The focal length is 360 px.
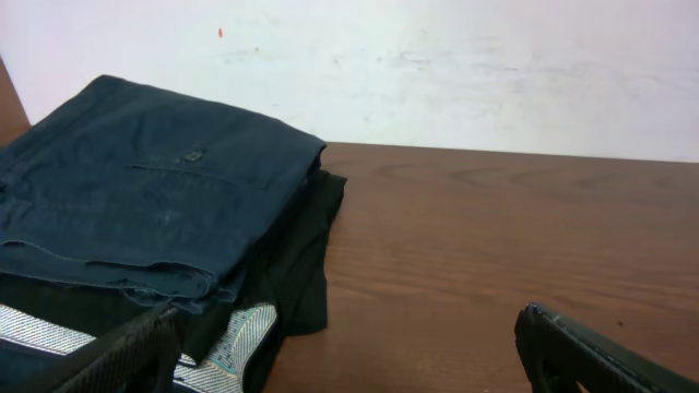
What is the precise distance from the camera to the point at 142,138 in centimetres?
31.2

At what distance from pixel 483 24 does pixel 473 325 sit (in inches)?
16.52

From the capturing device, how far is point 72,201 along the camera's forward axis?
0.254m

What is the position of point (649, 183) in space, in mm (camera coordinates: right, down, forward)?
(459, -20, 542)

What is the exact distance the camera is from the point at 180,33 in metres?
0.520

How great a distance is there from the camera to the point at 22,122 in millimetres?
594

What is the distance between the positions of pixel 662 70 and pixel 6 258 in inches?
31.12

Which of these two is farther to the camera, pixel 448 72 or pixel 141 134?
pixel 448 72

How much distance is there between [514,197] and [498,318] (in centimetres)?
23.1

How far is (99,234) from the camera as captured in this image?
0.234 meters

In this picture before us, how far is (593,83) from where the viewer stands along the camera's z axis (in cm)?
54.6

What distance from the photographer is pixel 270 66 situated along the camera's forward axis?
1.781 feet

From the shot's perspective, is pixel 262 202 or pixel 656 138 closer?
pixel 262 202

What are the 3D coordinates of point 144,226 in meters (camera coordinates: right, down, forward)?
(-0.141, 0.020, 0.240)

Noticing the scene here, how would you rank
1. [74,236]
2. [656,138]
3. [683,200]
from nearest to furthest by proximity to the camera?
[74,236]
[683,200]
[656,138]

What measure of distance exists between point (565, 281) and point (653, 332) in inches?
2.98

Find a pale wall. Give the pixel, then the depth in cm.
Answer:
(459, 76), 54.4 cm

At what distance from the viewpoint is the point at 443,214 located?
0.442 m
